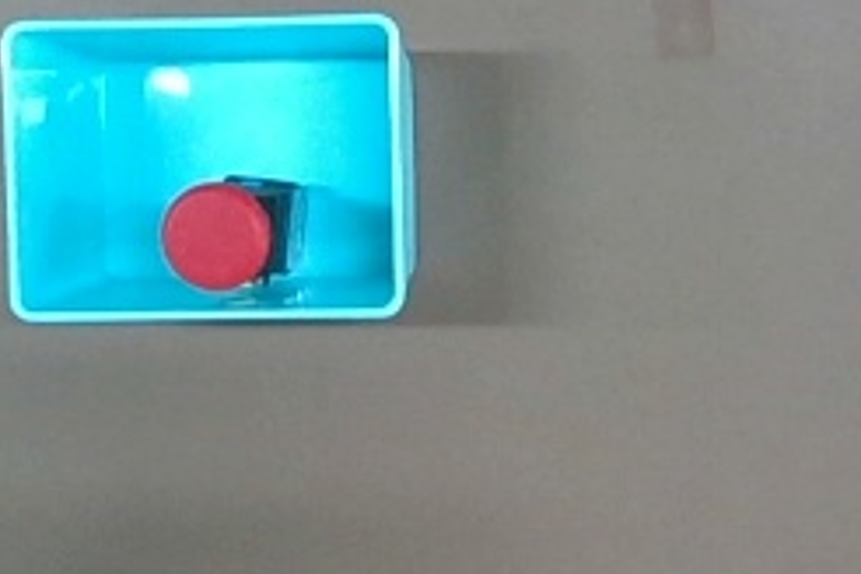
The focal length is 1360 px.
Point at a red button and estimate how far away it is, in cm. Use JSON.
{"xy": [218, 222], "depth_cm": 47.0}
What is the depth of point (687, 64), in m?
0.541
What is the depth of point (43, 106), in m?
0.497
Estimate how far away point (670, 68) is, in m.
0.541
